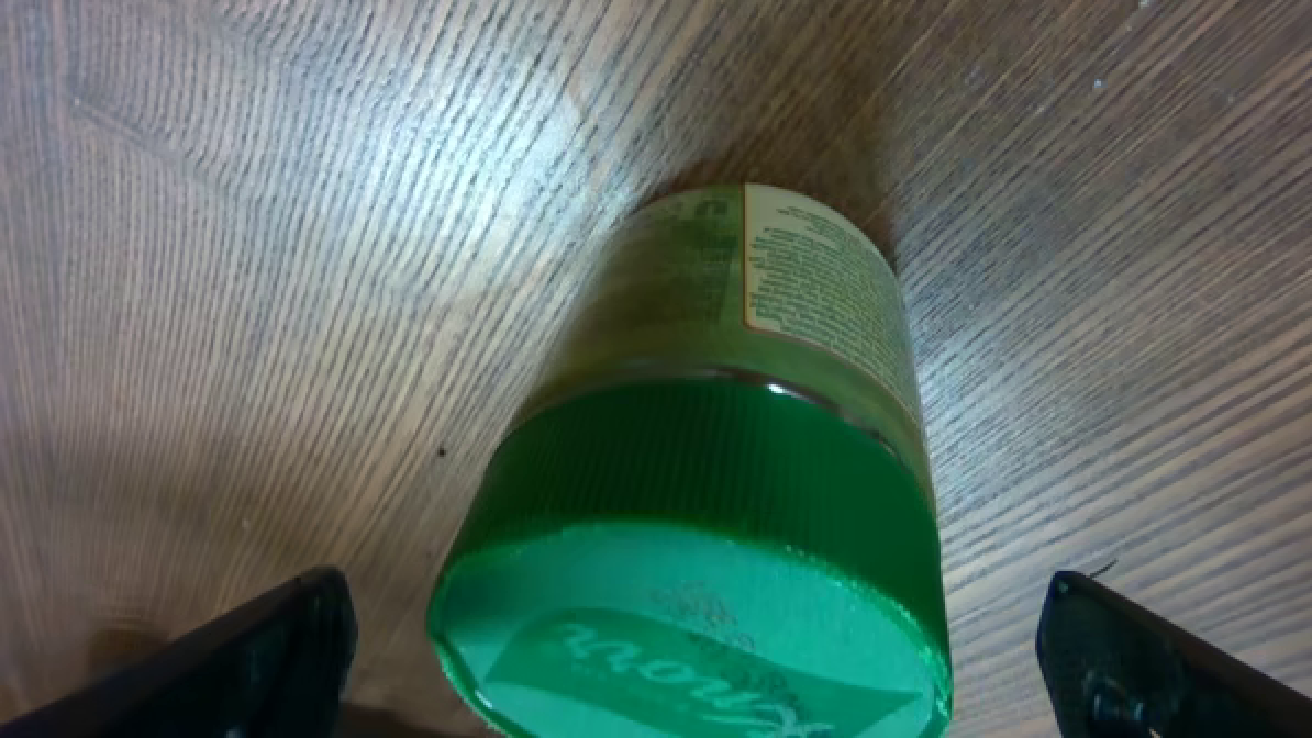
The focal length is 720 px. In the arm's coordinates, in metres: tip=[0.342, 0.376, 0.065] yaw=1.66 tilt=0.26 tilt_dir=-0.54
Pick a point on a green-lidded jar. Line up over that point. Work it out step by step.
Green-lidded jar: at (691, 585)
Going straight down, the gripper lands at: (694, 602)
Offset right in the image ≈ 0.002 m
Offset up in the image ≈ 0.019 m
Image right, in the arm's axes = (cos(yaw), sin(yaw)) = (cos(1.66), sin(1.66)) = (-0.089, 0.996)
Image up, in the arm's axes = (-sin(yaw), cos(yaw)) = (-0.996, -0.089)
Move = offset right * image right + offset up * image up = 0.002 * (-0.089, 0.996) + 0.019 * (-0.996, -0.089) = (-0.019, 0.000) m
Goal = tip + move = (0.342, 0.376) + (-0.019, 0.000) = (0.323, 0.376) m
Length of the move = sqrt((-0.019)^2 + 0.000^2) = 0.019 m
Lined up to begin with (within 0.02 m)? 0.019 < 0.02, so yes
